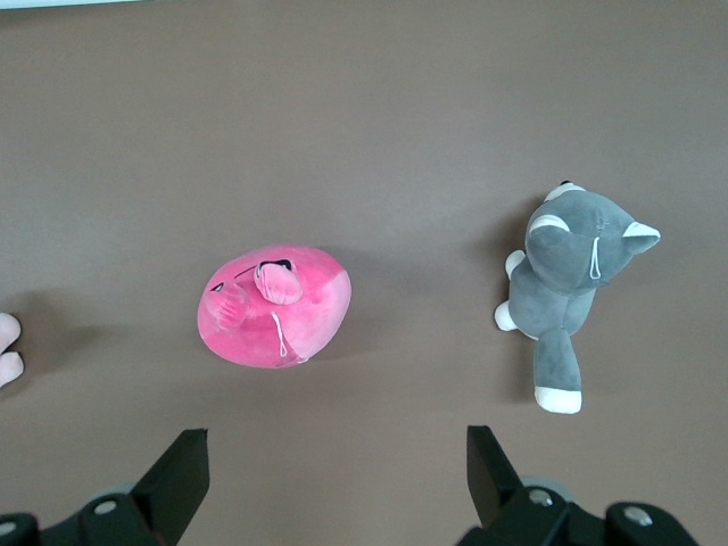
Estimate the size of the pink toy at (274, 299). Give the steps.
Actual span ~ 14.5 cm
Edges: (269, 368), (278, 246)
Span in the image = sqrt((278 - 269)**2 + (368 - 246)**2) = 122 px
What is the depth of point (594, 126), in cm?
60.5
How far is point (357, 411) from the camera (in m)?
0.626
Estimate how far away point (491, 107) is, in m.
0.604
